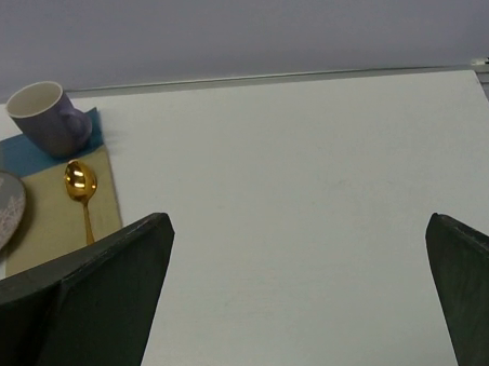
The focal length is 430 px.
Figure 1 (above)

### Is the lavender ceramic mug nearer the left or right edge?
left

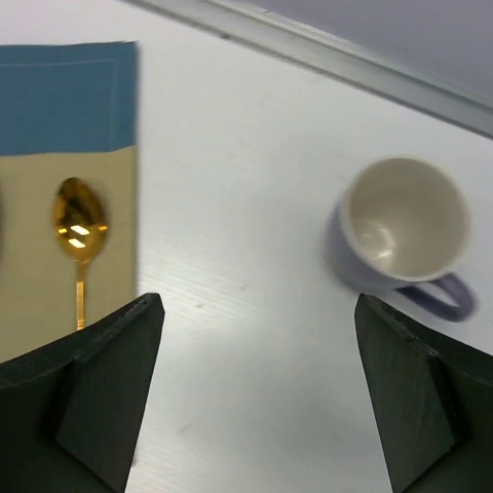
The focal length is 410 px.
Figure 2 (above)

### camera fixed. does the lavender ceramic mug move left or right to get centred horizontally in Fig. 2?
left

